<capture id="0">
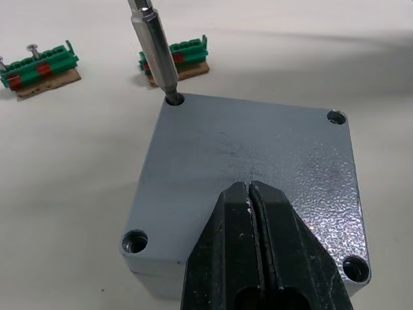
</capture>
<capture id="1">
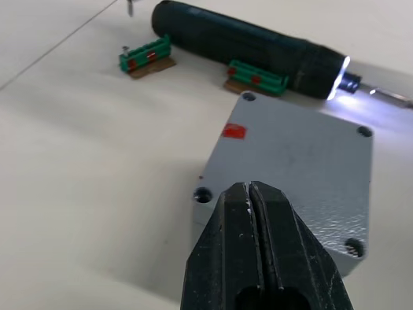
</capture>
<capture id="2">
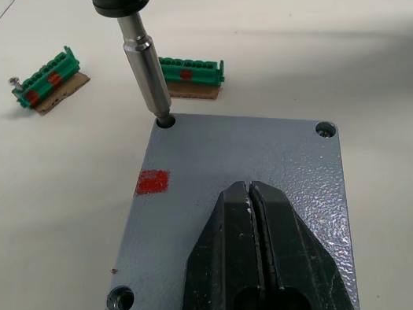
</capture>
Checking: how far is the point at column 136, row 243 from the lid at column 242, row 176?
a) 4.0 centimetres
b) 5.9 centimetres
a
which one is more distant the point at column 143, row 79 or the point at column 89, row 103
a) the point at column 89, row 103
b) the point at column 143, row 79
a
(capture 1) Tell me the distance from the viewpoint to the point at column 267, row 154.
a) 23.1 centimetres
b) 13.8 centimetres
b
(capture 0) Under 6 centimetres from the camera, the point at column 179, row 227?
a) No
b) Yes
a
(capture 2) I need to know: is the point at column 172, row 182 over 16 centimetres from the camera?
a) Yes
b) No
b
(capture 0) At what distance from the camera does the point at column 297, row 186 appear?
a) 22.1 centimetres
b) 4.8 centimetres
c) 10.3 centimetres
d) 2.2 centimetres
c
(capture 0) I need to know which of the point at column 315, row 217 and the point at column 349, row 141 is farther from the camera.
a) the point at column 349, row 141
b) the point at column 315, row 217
a
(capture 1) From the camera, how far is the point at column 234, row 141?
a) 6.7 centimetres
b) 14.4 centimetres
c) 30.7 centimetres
b
